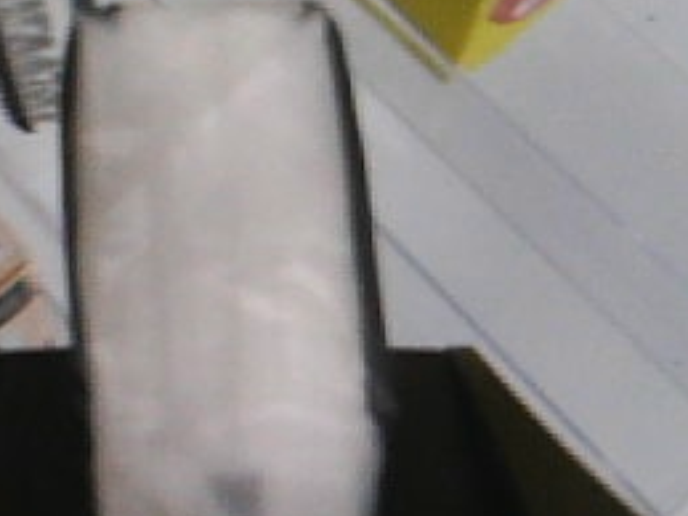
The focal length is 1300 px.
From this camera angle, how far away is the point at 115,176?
9.3 cm

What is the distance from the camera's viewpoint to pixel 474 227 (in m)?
0.397

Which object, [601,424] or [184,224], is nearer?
[184,224]

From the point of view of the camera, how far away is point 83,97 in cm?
9.5

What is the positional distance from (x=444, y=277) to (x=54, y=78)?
0.484ft

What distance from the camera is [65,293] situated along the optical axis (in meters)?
0.337

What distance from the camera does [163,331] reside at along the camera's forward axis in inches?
3.61

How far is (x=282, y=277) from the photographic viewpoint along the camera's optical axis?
0.304ft

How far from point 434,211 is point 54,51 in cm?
15.4

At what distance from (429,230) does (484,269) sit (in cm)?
2.0

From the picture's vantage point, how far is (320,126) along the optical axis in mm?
96

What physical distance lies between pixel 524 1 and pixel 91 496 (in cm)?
15.7

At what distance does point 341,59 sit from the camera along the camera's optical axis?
9.9 centimetres

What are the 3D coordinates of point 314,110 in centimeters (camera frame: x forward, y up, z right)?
(9.6, 1.1, -0.2)

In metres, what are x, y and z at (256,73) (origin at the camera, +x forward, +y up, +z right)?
(0.096, 0.014, -0.006)

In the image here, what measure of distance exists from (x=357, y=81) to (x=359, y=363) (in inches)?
7.13

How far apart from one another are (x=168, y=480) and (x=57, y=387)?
0.88 inches

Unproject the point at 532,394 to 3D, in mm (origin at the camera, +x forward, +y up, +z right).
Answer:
(384, -37, 52)

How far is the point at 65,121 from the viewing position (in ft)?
0.315
